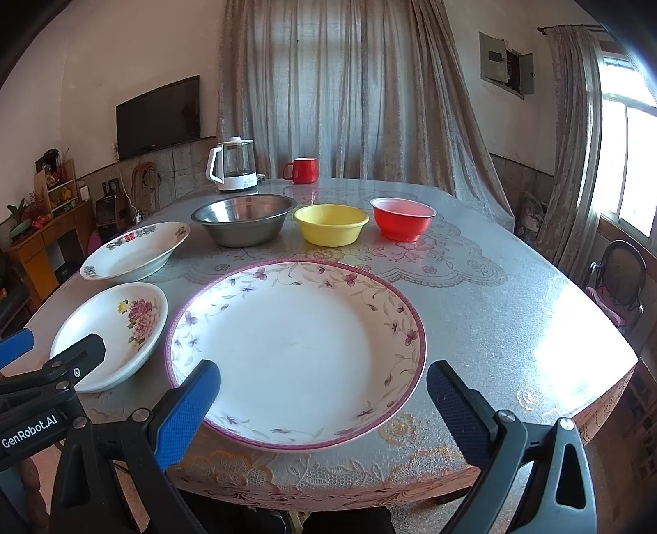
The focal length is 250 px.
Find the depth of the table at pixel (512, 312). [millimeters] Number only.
246
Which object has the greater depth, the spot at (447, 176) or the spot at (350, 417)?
spot at (447, 176)
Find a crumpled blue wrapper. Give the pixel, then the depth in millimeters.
Not in this picture
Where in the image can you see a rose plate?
(113, 328)
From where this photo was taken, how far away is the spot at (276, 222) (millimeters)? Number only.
358
